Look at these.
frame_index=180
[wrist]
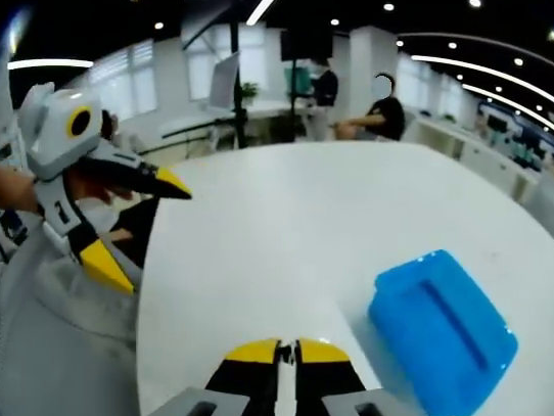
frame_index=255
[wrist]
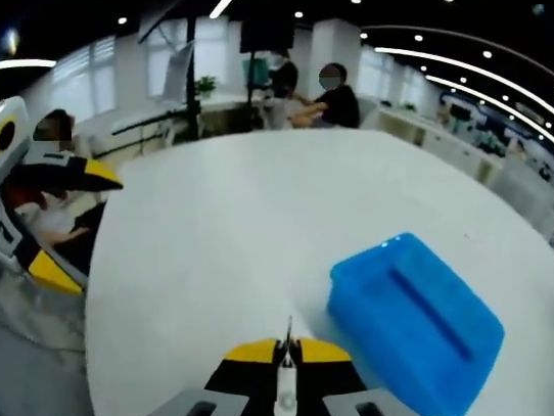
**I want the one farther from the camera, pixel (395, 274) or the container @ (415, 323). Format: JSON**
{"result": "pixel (395, 274)"}

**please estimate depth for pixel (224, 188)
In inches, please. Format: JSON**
{"result_in": 15.1}

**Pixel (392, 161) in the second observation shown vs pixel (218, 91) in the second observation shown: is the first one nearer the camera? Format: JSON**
{"result": true}

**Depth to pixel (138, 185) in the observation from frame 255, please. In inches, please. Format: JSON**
{"result_in": 15.8}

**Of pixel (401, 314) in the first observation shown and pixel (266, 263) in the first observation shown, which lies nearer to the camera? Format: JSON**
{"result": "pixel (401, 314) in the first observation shown"}

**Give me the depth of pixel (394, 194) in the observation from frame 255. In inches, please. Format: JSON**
{"result_in": 15.8}

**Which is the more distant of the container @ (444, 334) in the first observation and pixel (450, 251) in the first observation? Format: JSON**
{"result": "pixel (450, 251) in the first observation"}

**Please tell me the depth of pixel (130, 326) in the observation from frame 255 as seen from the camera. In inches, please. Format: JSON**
{"result_in": 6.2}

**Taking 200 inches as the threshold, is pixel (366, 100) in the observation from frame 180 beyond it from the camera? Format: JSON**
{"result": false}

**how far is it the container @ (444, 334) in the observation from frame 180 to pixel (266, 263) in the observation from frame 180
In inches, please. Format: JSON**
{"result_in": 9.6}

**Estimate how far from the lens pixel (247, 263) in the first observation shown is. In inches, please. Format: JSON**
{"result_in": 10.9}

